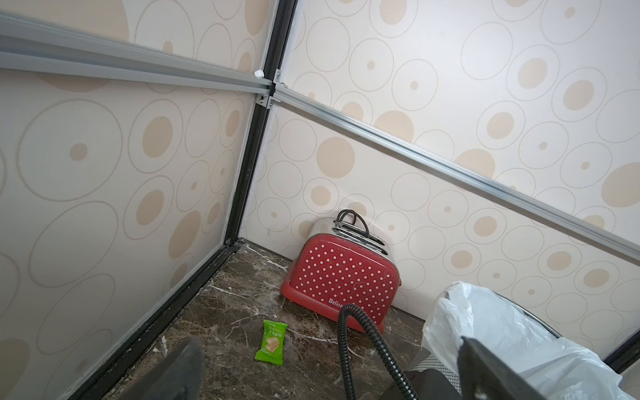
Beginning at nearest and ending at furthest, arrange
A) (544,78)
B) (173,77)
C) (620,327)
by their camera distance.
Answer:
(173,77)
(544,78)
(620,327)

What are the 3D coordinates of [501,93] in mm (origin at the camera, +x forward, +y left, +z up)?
(585, -419, 230)

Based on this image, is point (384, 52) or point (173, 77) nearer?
point (173, 77)

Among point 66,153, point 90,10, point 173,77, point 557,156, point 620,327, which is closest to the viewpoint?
point 90,10

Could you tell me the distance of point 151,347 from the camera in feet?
1.474

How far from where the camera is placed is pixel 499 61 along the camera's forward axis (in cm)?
56.6

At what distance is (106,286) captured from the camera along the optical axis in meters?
0.394

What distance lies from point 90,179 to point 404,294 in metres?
0.789

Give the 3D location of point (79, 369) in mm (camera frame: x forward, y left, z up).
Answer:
(401, 372, -246)

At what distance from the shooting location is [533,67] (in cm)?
55.8

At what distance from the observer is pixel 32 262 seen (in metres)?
0.274

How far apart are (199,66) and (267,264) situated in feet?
1.656

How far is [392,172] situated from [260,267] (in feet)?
1.431

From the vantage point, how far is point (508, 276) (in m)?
0.719

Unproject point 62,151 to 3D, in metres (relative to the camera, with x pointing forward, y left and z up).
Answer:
(0.264, 0.253, 0.044)

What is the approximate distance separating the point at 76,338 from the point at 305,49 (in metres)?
0.661

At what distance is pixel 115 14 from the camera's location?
265mm

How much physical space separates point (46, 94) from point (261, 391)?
47.3 centimetres

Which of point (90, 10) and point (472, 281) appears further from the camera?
point (472, 281)

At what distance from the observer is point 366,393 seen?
50.6cm

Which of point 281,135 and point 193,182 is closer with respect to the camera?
point 193,182

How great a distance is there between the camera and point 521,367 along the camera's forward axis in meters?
0.415

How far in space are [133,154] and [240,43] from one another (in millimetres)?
284
